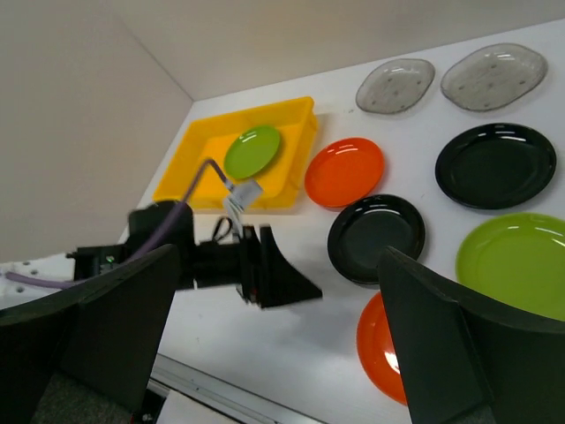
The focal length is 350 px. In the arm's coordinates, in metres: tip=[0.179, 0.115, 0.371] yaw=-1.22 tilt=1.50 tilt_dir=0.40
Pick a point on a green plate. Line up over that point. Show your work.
Green plate: at (510, 258)
Spot straight below the gripper: (439, 380)
Offset right in the picture ≈ 0.116 m
Offset up in the picture ≈ 0.130 m
Picture right, in the arm's axes = (cos(yaw), sin(yaw)) = (cos(-1.22), sin(-1.22)) = (0.344, -0.939)
Picture up, in the arm's axes = (-sin(yaw), cos(yaw)) = (0.939, 0.344)
Move = offset right * picture right + offset up * picture up = 0.116 * (0.344, -0.939) + 0.130 * (0.939, 0.344) = (0.162, -0.064) m
Goal = tip + move = (0.179, 0.115) + (0.162, -0.064) = (0.341, 0.051) m
Distance to move = sqrt(0.162^2 + (-0.064)^2) = 0.174 m
Already lined up (within 0.02 m)? 0.174 >= 0.02, so no
